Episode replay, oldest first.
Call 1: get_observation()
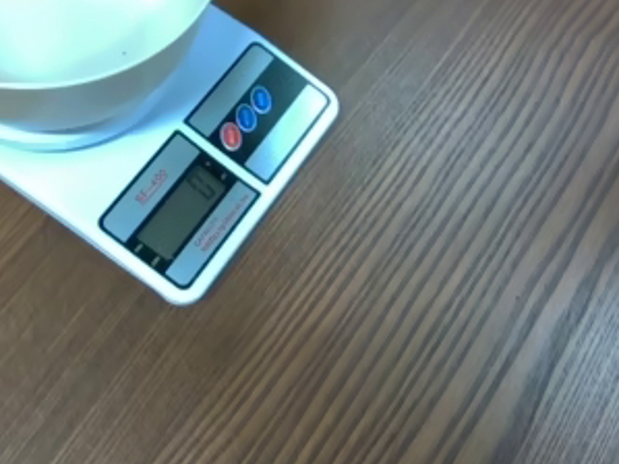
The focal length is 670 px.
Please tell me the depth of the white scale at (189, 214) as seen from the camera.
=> About 0.336 metres
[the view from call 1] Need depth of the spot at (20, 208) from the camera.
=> About 0.336 metres
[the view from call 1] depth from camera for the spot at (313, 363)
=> About 0.342 metres
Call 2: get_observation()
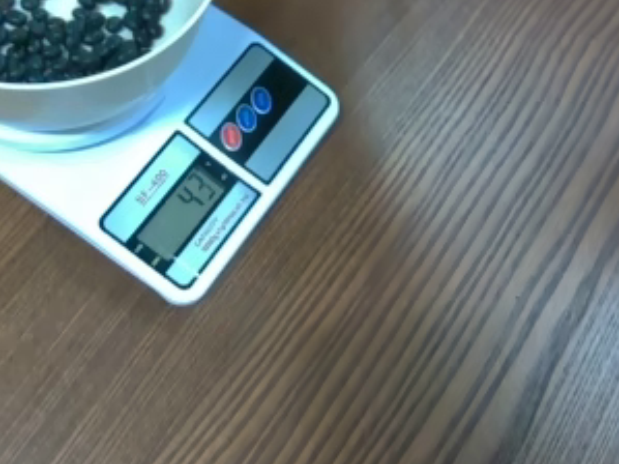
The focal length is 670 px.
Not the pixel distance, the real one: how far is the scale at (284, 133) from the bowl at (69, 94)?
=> About 0.135 metres
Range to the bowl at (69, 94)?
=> About 0.259 metres
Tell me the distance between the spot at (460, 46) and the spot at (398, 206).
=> About 0.123 metres
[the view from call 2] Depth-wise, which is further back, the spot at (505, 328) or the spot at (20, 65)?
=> The spot at (505, 328)
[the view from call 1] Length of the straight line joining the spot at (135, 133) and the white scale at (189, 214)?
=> About 0.051 metres
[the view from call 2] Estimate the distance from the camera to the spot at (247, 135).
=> About 0.360 metres
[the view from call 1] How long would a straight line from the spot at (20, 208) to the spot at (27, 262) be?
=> About 0.030 metres
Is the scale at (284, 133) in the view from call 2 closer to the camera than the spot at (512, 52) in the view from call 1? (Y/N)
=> Y
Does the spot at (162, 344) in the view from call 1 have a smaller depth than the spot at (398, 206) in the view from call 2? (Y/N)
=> Y
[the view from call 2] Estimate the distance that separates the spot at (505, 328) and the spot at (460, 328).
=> About 0.026 metres
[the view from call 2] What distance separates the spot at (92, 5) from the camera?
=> About 0.344 metres
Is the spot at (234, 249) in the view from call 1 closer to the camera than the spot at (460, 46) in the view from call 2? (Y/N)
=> Y
